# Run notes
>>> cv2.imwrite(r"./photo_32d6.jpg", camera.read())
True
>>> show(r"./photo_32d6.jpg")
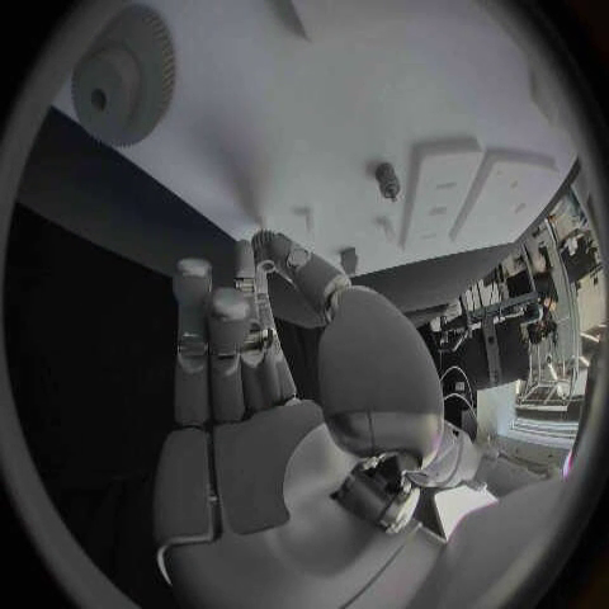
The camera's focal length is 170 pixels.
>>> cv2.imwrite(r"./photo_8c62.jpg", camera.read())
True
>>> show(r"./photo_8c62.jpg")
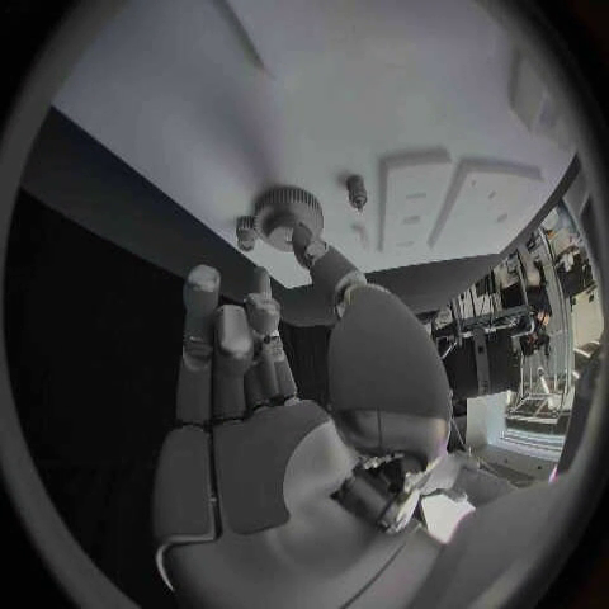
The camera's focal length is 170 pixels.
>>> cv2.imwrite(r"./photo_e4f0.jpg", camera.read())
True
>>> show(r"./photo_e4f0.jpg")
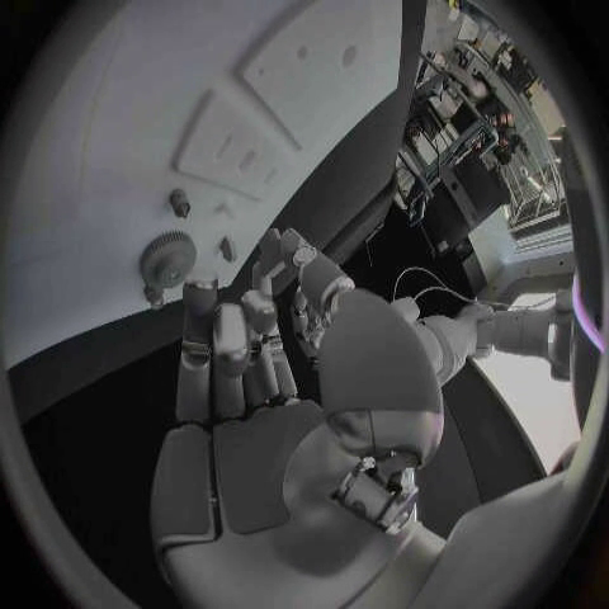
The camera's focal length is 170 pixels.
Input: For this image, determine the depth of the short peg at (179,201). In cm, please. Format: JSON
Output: {"value_cm": 10.2}
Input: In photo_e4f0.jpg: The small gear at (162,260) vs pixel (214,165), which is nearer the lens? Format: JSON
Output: {"value": "pixel (214,165)"}
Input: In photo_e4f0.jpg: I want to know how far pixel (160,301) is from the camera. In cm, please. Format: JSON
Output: {"value_cm": 15.3}
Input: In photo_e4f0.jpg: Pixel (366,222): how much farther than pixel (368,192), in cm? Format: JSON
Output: {"value_cm": 43.5}
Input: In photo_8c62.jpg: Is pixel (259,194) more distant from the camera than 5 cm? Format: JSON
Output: {"value": true}
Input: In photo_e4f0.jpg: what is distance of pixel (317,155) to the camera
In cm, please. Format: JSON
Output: {"value_cm": 18.8}
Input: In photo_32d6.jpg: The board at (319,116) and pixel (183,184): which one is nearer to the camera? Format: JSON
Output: {"value": "board at (319,116)"}
